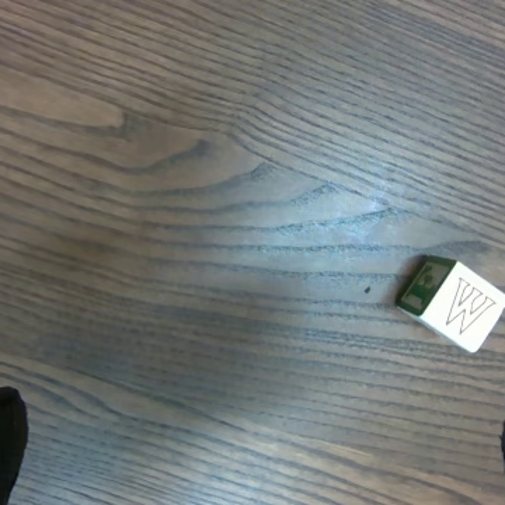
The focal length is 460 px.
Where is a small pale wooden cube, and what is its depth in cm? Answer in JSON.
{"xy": [450, 300], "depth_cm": 19.5}
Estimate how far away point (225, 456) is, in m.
0.221
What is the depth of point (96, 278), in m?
0.210
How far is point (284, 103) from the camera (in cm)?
21.3
